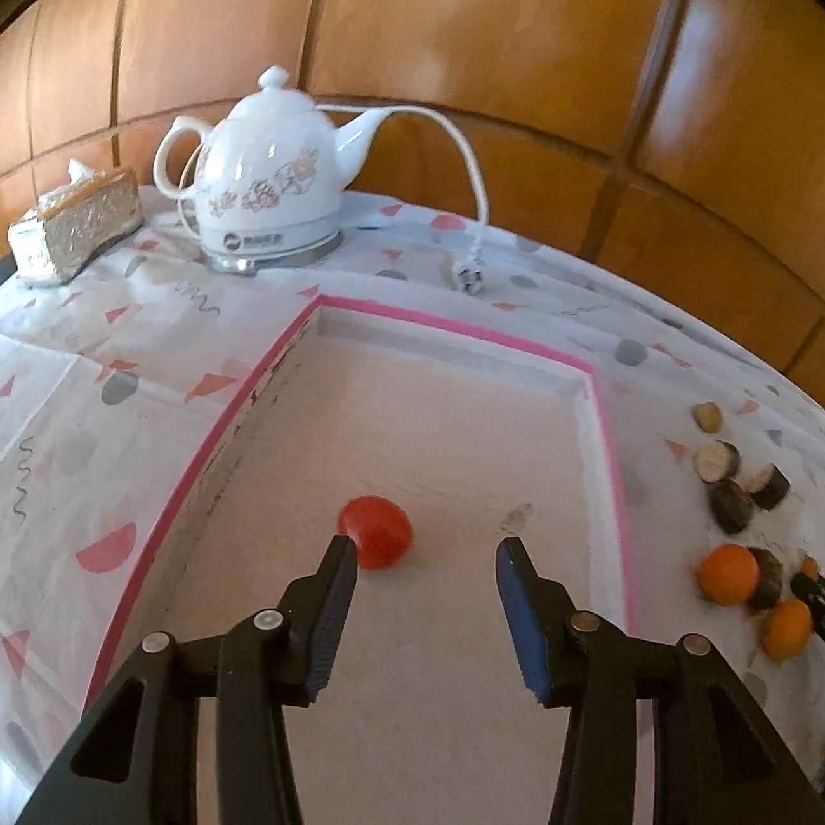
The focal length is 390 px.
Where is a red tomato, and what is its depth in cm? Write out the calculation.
Position in the image: (380, 528)
Edges: (356, 498), (395, 560)
Size in the image = √((395 − 356)² + (560 − 498)²) = 73 px
True size ≈ 2.9 cm
Depth = focal length × true size / size in the image = 390 × 2.9 / 73 = 15.5 cm
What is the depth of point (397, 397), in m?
0.222
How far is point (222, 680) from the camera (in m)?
0.054
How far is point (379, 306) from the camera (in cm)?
23.5
